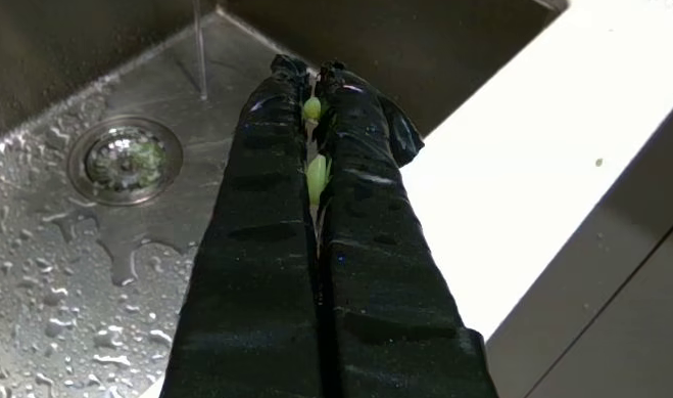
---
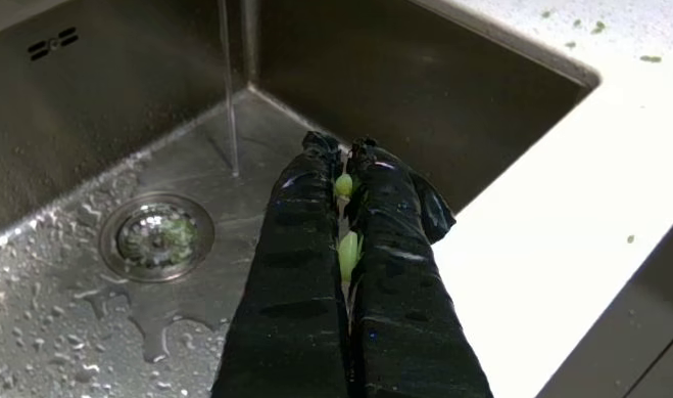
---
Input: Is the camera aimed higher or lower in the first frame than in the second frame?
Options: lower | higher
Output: lower
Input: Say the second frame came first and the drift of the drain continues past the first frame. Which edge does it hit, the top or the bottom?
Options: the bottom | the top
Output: the top
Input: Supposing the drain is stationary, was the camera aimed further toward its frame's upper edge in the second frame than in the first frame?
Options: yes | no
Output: yes
